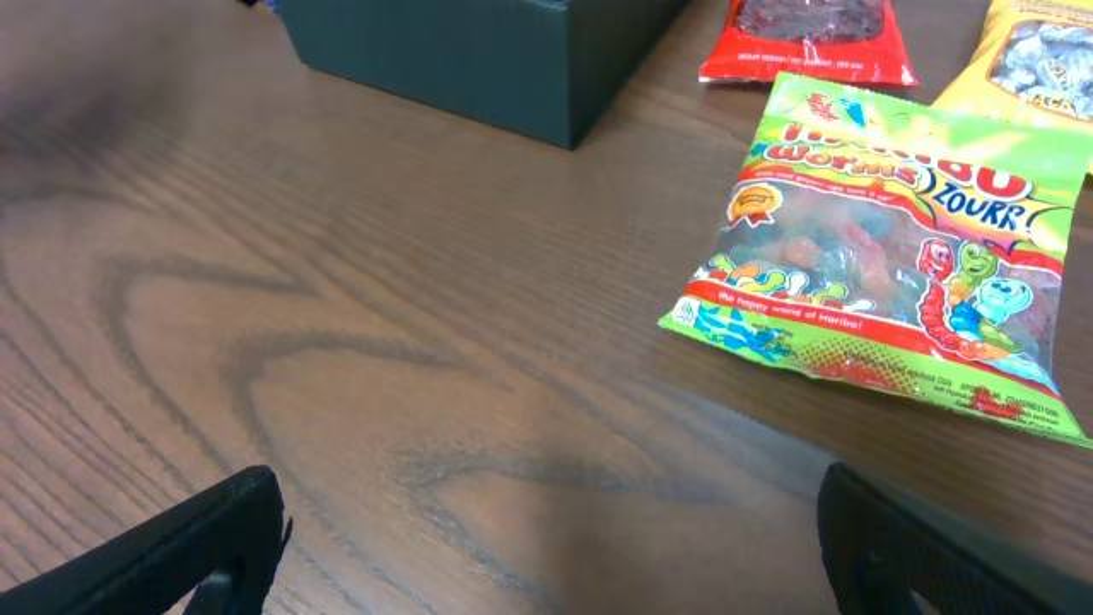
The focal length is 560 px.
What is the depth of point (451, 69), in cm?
29.9
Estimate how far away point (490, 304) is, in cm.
24.8
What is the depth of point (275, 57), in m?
0.374
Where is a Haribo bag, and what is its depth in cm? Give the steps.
Location: (829, 40)
Edges: (720, 39), (903, 42)
Size in the image = sqrt((903 - 720)^2 + (42 - 39)^2) = 183 px
True size ≈ 9.5 cm
Distance from the camera = focal length * true size / size in the image = 560 * 9.5 / 183 = 29.1 cm
